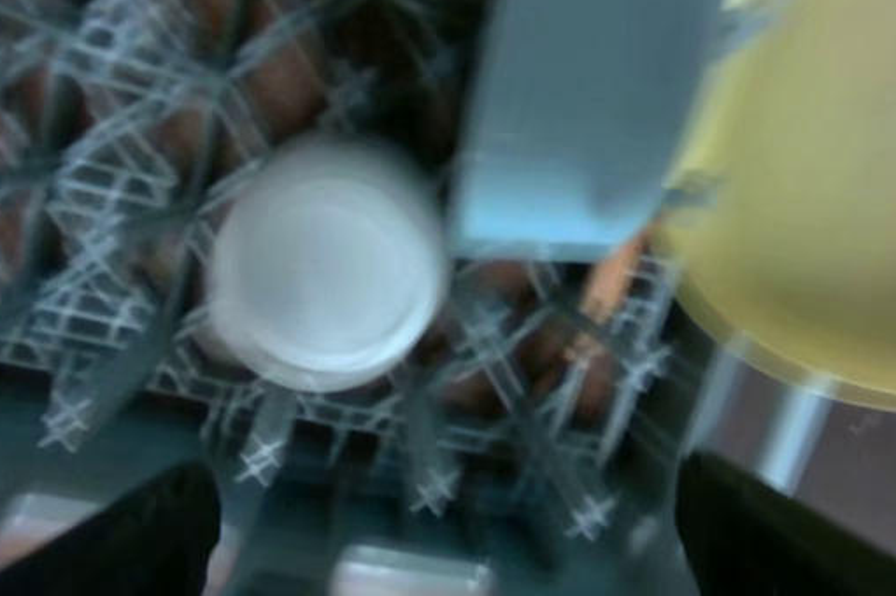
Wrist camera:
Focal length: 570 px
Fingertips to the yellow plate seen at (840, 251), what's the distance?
approx 6.0 in
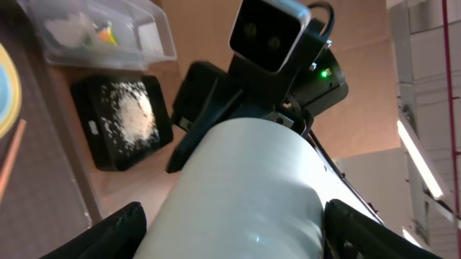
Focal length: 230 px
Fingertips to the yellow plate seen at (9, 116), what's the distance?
approx 12.2 in
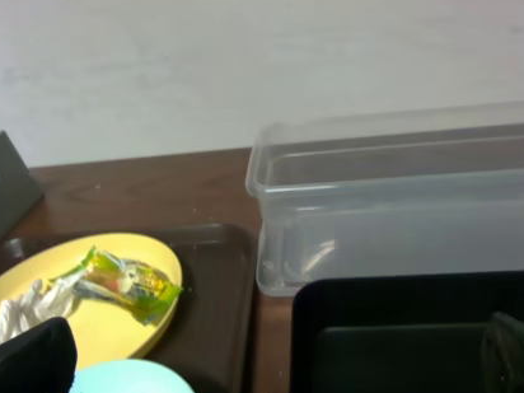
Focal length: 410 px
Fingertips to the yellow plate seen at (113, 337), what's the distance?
approx 10.3 in
